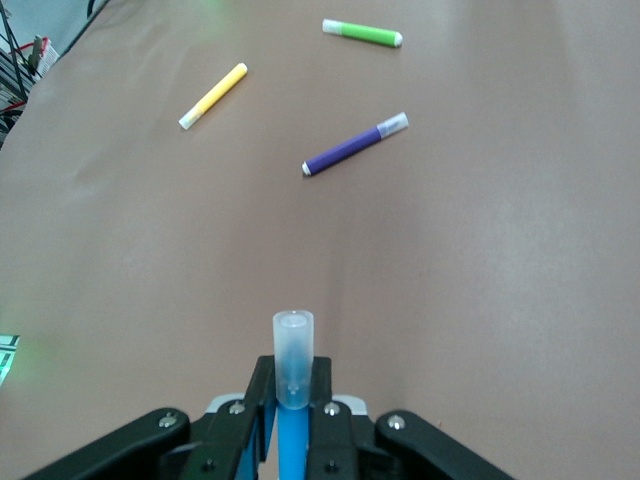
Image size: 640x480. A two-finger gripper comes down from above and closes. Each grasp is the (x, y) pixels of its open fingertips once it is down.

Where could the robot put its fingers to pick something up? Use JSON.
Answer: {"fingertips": [[349, 129], [363, 166]]}

